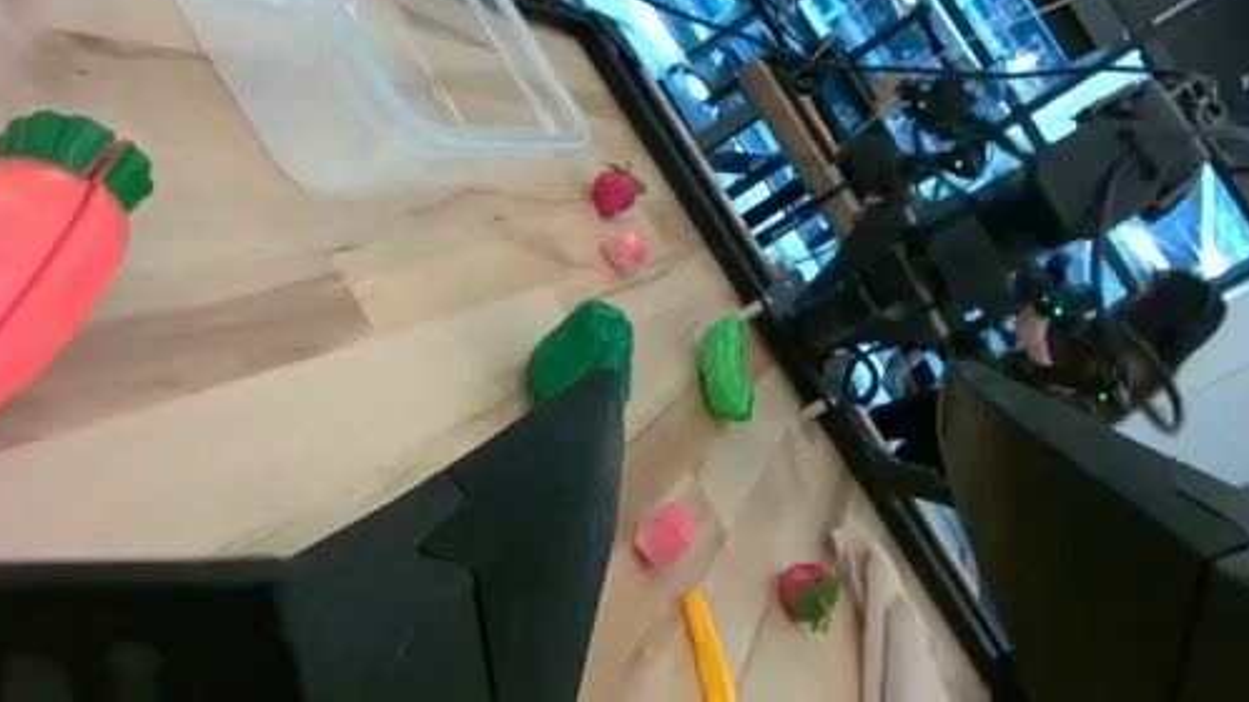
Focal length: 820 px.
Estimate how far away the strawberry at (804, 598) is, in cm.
46.9
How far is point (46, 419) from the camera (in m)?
0.196
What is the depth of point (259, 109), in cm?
31.2
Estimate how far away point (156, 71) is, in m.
0.290
